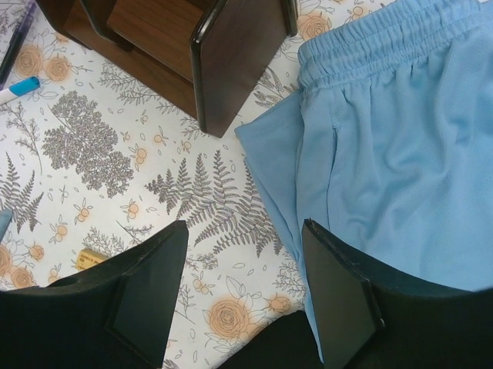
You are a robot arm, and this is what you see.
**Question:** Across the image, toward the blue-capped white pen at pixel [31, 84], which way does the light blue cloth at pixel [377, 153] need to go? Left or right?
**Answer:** Left.

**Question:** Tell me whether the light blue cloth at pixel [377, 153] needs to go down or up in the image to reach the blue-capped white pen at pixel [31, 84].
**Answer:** Up.

